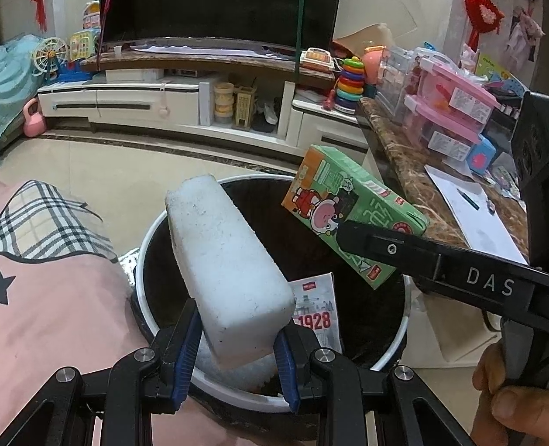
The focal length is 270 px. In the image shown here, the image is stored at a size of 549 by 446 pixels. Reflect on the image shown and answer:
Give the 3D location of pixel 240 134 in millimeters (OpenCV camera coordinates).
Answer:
(-145, -401, 1161)

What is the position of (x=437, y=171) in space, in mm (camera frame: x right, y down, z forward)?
(337, -107, 472)

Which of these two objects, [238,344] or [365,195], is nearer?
[238,344]

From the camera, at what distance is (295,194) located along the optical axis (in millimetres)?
175

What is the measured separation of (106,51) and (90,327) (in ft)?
5.046

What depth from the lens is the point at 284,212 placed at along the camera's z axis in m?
0.276

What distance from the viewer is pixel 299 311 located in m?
0.248

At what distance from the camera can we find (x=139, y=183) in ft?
3.307

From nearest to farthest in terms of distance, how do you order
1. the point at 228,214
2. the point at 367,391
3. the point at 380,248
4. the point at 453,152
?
1. the point at 367,391
2. the point at 228,214
3. the point at 380,248
4. the point at 453,152

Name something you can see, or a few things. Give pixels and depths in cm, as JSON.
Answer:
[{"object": "marble counter", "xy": [420, 168], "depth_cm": 47.1}, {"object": "white foam block", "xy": [227, 265], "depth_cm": 8.7}, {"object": "carton", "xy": [351, 203], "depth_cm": 15.3}]

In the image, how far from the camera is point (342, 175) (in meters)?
0.153

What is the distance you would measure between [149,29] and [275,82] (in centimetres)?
71.3

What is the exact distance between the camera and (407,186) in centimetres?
42.2

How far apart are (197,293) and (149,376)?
0.032 meters

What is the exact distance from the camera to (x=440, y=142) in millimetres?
496

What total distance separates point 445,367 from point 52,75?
234.2cm

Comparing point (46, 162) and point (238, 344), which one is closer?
point (238, 344)

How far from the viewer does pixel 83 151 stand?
1126 millimetres
